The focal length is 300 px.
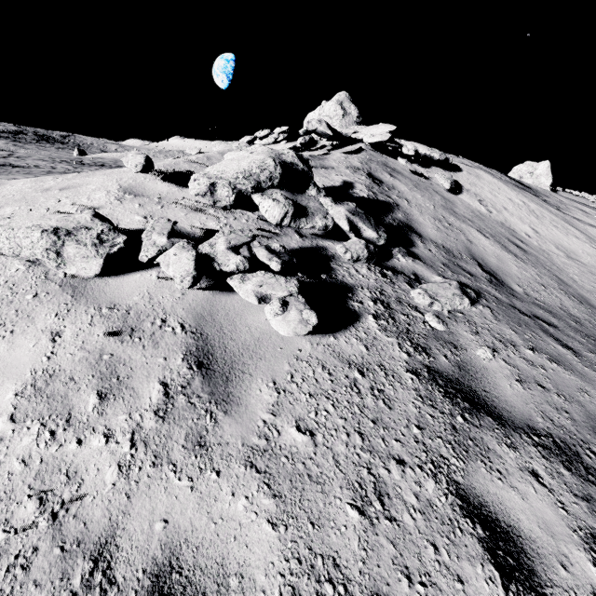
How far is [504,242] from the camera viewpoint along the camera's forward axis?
778 centimetres

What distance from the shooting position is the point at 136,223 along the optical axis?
405 cm

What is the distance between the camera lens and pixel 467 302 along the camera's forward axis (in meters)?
4.18

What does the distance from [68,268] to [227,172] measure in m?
2.17

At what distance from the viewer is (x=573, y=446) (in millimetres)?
2738

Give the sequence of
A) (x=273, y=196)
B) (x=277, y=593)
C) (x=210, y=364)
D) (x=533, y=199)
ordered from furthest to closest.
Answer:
(x=533, y=199)
(x=273, y=196)
(x=210, y=364)
(x=277, y=593)

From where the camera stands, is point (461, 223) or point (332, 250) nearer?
point (332, 250)

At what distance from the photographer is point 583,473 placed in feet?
8.32

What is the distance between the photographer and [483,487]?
2240 mm

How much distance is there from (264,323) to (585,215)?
18740mm

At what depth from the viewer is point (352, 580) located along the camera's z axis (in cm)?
165

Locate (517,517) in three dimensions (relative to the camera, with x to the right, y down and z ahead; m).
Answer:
(1.57, 1.57, 2.13)

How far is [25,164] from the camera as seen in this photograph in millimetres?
21688

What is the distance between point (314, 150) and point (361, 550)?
14259 mm

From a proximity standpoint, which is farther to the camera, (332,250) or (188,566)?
(332,250)

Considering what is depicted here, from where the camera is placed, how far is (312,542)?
68.7 inches

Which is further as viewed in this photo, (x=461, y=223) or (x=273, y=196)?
(x=461, y=223)

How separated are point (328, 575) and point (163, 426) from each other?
1.35 meters

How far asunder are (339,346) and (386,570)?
5.59ft

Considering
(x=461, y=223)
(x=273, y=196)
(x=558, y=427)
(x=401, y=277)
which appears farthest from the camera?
(x=461, y=223)

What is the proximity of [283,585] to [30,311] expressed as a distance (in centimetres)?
293

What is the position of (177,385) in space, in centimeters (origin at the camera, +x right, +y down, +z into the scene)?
(-95, 68, 234)

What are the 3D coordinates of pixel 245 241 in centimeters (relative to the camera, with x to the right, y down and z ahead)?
(-61, -66, 346)
